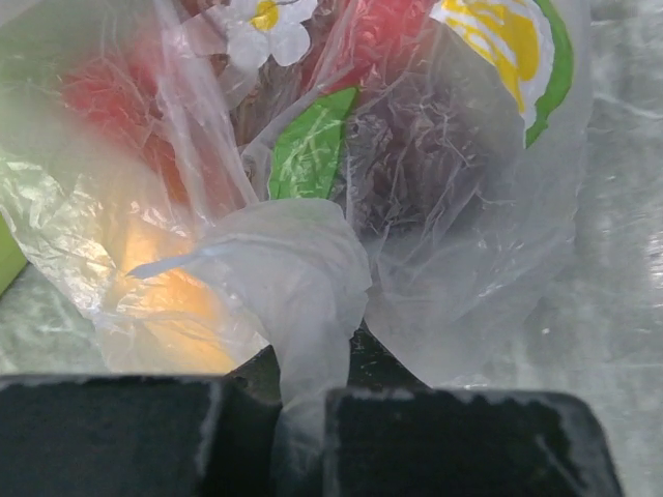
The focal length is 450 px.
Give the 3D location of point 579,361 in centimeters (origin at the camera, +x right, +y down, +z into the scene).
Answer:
(10.8, 4.9, 18.7)

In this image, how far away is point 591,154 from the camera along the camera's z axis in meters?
0.179

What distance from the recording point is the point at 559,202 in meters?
0.181

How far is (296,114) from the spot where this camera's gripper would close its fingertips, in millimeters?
70

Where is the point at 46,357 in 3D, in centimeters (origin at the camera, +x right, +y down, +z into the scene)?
(-18.4, 7.1, 29.8)

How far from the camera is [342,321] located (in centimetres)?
10.9

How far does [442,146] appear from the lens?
0.164 m

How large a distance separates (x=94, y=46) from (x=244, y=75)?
0.059 meters

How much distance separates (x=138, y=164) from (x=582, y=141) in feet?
0.579

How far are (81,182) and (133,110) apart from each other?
0.033 m

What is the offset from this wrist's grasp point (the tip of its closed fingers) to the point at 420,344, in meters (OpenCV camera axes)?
(0.036, 0.023, 0.043)

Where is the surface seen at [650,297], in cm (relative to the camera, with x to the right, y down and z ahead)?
(13.2, 2.0, 17.6)

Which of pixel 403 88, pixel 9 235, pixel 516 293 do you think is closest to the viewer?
pixel 403 88

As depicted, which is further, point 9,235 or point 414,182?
point 9,235

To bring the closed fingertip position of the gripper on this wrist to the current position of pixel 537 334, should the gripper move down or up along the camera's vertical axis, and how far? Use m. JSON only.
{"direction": "down", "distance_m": 0.020}

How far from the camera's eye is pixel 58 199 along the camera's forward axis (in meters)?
0.169

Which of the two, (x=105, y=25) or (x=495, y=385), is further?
(x=495, y=385)

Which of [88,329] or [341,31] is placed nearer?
[341,31]

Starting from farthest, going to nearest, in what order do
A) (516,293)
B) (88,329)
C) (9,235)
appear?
(88,329) > (9,235) > (516,293)

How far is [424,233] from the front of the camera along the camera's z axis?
177mm

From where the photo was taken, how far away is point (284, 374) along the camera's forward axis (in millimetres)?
82

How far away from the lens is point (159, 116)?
171 millimetres

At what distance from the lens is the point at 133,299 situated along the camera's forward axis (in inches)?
6.42

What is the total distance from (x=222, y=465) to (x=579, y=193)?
190mm

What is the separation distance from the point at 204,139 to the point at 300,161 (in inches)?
1.56

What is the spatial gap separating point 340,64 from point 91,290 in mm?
123

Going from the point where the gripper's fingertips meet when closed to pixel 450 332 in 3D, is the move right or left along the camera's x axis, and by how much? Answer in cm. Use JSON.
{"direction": "right", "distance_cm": 5.0}
